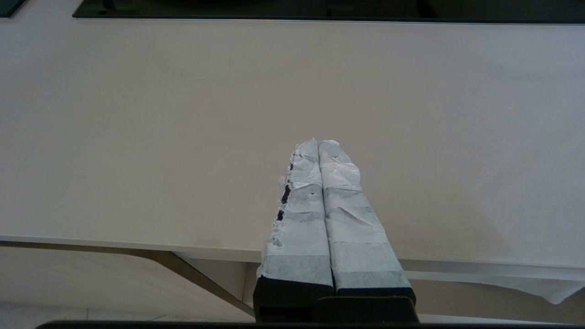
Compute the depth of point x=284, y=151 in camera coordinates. 28.2 cm
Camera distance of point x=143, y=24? 37.8 cm
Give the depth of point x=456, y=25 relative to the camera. 36.7 cm
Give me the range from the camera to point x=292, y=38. 36.0 cm
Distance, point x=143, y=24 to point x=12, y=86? 16.2 cm
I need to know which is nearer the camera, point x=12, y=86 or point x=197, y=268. Point x=197, y=268
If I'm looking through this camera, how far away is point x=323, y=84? 32.4 cm
